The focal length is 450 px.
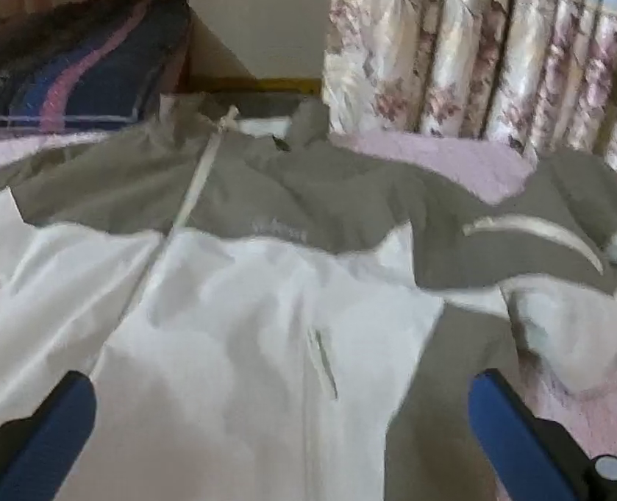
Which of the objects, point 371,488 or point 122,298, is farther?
point 122,298

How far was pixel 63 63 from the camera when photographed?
1.378 m

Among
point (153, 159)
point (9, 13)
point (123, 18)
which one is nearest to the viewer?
point (153, 159)

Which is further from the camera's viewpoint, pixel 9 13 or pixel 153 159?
pixel 9 13

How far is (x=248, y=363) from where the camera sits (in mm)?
266

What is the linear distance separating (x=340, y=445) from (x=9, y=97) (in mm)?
1490

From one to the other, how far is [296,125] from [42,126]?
1103 mm

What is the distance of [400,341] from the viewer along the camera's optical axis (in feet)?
0.942

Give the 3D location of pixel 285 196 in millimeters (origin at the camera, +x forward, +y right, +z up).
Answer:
(390, -20, 47)

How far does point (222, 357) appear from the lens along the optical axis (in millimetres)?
264

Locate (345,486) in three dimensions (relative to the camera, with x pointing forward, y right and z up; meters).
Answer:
(0.217, 0.021, -0.126)

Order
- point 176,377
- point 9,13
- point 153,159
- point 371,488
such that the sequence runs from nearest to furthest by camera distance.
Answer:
point 371,488 → point 176,377 → point 153,159 → point 9,13

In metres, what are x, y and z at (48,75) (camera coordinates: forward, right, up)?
(1.273, -0.879, 0.597)

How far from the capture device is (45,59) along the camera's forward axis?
1.412 metres

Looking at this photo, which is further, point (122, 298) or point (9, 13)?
point (9, 13)

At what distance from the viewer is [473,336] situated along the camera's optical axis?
0.255 meters

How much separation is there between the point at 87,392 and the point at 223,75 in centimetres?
274.5

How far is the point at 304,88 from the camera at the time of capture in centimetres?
267.6

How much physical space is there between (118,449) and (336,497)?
0.117m

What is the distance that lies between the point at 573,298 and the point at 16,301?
1.261 feet

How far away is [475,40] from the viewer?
511 mm

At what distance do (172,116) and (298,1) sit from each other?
2282 millimetres

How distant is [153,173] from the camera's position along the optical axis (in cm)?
41.4
